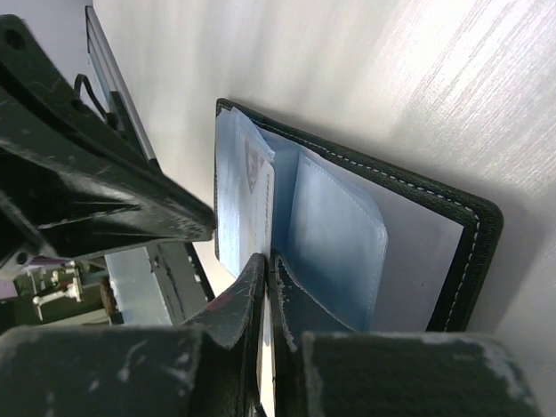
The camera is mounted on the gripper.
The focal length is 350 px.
Prompt: What's the z-distance of the spot at (161, 138) from the camera? Use inches. Return JSON.
Response: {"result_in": 12.5}

Prompt: What's the z-distance of the spot at (526, 142) from the camera? Use inches. Return JSON.
Response: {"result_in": 3.0}

Prompt: What's the z-distance of the spot at (212, 84) from the camera? Use inches. Return JSON.
Response: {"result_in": 8.2}

